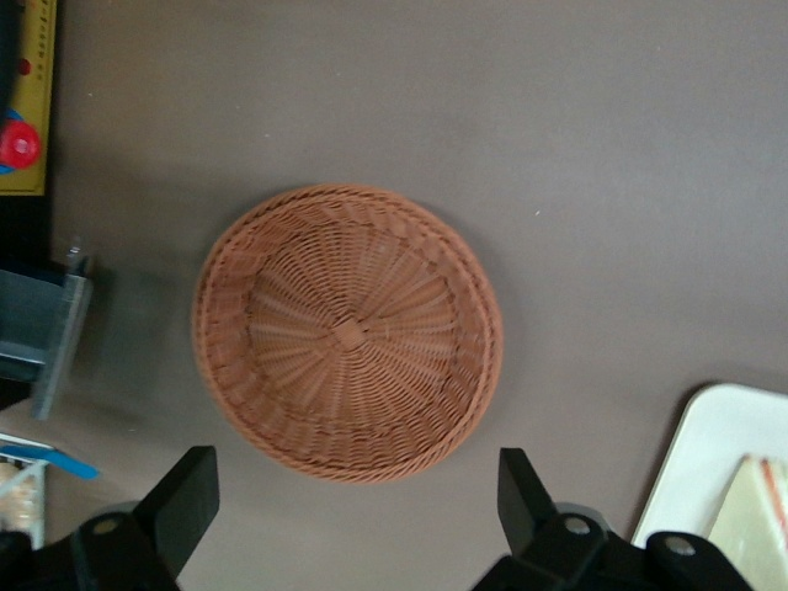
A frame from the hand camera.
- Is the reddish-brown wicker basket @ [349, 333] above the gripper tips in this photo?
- Yes
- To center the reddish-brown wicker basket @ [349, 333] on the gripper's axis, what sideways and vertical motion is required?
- 0.035 m left, then 0.032 m down
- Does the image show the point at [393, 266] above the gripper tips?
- Yes
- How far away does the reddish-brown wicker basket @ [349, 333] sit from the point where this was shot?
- Approximately 0.481 m
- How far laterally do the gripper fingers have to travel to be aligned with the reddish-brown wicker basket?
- 0.035 m left
